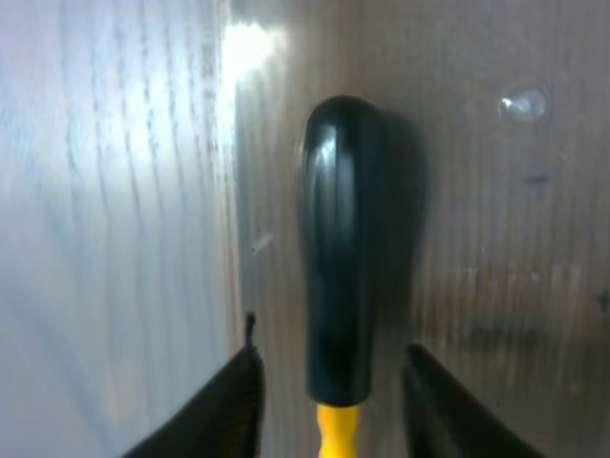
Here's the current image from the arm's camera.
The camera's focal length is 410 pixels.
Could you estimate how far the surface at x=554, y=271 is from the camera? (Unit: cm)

About 11.1 centimetres.

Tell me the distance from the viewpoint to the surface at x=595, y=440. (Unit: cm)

Its depth is about 11.9 centimetres.

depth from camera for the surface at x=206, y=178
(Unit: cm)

Depth: 12.7 centimetres.

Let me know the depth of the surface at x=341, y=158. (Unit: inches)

It's about 3.6 inches away.

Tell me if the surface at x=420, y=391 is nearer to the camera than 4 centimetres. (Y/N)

N

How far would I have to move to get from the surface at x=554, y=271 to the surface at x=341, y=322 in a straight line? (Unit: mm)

~62 millimetres

